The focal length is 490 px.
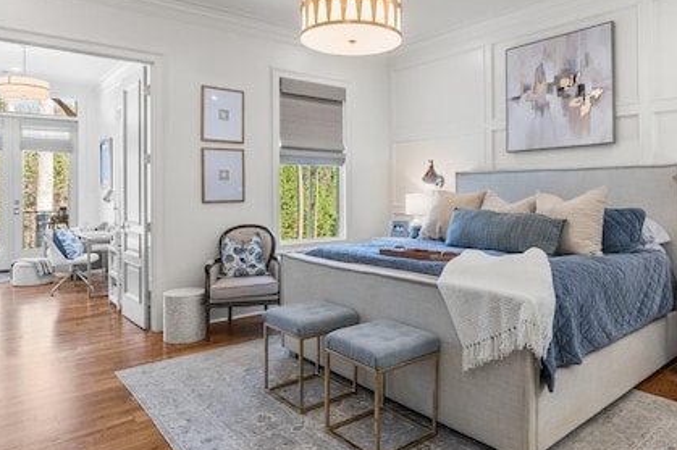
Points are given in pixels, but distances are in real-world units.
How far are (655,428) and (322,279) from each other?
6.64 ft

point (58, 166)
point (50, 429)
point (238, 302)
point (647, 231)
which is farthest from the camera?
point (58, 166)

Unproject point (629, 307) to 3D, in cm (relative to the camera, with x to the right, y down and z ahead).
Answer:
(168, 47, 273)

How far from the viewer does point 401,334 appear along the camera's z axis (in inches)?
94.5

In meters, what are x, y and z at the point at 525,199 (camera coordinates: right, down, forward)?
(1.62, -0.23, 4.08)

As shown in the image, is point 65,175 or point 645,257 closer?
point 645,257

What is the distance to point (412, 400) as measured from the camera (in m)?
2.61

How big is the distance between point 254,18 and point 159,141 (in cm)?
151

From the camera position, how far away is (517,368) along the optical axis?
2.11 metres

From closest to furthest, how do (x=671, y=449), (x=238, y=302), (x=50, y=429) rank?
(x=671, y=449)
(x=50, y=429)
(x=238, y=302)

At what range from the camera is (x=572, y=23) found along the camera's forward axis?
3975 mm

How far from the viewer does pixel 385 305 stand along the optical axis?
9.04 feet

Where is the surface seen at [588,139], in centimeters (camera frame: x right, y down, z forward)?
(211, -72, 391)

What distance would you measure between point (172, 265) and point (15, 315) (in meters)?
1.88

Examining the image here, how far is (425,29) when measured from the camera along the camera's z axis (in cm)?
496

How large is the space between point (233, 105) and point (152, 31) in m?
0.92

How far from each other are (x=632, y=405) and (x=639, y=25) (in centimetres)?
281

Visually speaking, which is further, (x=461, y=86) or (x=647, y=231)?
(x=461, y=86)

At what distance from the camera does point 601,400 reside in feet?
8.45

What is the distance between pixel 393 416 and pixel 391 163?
3725 millimetres

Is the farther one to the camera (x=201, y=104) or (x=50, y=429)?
(x=201, y=104)

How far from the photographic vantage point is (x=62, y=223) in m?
7.82

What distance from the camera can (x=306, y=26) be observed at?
2476 mm
